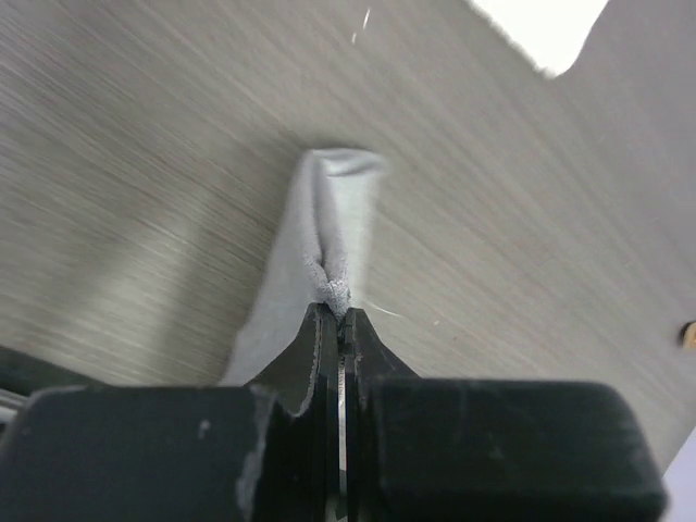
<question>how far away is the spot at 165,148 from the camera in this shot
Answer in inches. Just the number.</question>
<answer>11.2</answer>
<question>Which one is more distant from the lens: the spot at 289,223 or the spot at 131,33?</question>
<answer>spot at 289,223</answer>
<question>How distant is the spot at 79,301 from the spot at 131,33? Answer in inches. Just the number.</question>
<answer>7.0</answer>
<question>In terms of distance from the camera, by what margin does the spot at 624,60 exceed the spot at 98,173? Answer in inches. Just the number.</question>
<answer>6.4</answer>
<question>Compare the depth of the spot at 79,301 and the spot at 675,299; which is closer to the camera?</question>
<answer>spot at 79,301</answer>
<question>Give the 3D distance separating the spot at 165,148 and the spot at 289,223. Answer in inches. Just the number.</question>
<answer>4.0</answer>
